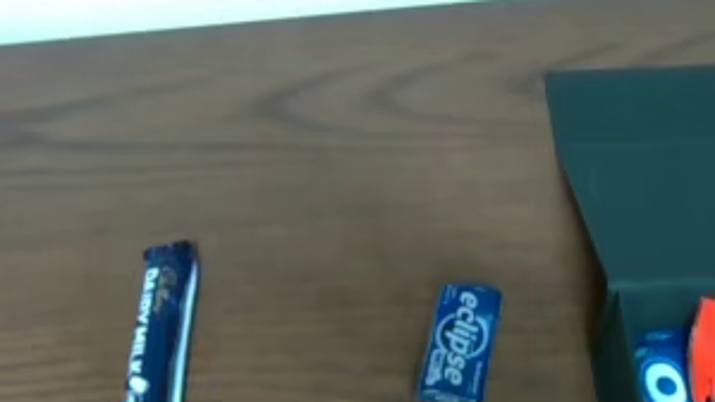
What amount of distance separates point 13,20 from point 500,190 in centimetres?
44.6

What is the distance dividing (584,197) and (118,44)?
409 millimetres

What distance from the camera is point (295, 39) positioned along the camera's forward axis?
66.3 cm

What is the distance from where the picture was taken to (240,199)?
0.569m

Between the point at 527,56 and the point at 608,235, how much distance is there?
0.225 meters

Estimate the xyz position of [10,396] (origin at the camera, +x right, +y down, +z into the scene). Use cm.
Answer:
(-21.1, 12.0, 49.8)

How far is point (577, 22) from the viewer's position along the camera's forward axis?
642 mm

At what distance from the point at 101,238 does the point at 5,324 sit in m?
0.081

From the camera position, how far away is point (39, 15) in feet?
2.312

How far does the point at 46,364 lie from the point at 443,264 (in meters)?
0.259

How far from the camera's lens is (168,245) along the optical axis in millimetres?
552

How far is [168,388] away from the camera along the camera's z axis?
0.469 meters

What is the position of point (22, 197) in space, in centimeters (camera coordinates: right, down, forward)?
(-23.7, -0.1, 59.2)

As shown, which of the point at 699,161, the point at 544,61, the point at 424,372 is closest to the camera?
the point at 424,372

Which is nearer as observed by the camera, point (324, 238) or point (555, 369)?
point (555, 369)

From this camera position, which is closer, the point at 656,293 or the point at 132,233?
the point at 656,293

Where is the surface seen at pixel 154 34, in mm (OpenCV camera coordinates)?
(-166, -137, 684)

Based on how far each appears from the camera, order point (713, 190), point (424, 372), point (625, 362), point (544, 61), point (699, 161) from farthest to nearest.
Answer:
point (544, 61) > point (699, 161) > point (713, 190) > point (424, 372) > point (625, 362)

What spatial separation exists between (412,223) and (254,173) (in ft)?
0.408

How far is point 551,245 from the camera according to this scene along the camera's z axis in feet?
1.696

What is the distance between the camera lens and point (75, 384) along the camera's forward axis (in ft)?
1.630

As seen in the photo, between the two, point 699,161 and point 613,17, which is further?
point 613,17

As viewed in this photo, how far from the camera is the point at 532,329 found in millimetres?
481
